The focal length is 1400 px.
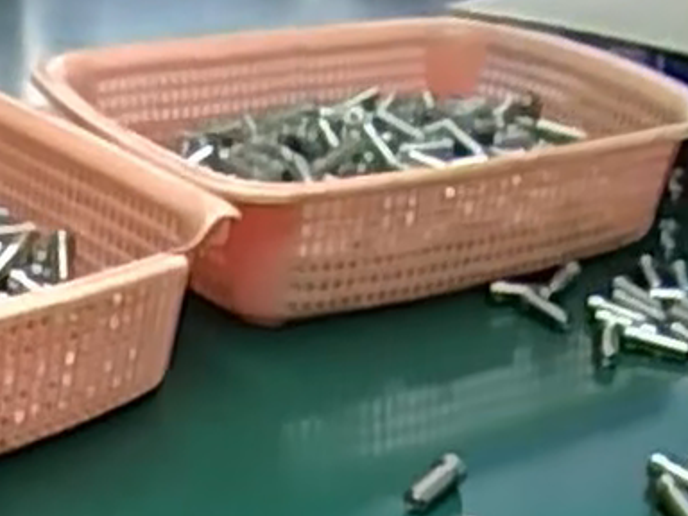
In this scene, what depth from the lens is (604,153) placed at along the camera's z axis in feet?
2.07

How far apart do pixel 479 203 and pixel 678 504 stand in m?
0.17

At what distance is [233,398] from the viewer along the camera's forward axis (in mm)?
558

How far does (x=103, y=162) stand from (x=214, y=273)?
6.4 centimetres

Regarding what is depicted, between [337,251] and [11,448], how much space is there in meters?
0.16

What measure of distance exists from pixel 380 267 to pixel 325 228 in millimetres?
38

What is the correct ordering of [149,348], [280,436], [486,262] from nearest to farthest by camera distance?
[149,348] < [280,436] < [486,262]

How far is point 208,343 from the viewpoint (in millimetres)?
565

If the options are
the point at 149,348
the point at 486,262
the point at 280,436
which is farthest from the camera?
the point at 486,262

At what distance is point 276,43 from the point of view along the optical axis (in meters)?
0.76

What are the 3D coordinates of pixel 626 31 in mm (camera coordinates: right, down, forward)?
(152, -122, 767)

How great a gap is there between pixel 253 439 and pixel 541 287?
16.2 cm

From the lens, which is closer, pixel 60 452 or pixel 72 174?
pixel 60 452

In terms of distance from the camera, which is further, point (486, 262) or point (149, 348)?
point (486, 262)

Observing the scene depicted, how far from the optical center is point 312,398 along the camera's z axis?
1.897ft

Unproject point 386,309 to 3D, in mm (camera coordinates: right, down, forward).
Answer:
(18, 22, 608)

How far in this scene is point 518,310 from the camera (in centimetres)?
63.0

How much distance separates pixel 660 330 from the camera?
1.976 feet

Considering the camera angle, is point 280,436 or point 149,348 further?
point 280,436

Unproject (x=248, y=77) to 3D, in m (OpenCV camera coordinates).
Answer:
(-0.052, -0.097, 0.760)

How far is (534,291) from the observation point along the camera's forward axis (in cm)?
62.9

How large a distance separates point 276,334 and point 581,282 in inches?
5.86

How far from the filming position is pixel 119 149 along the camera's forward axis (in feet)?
1.86
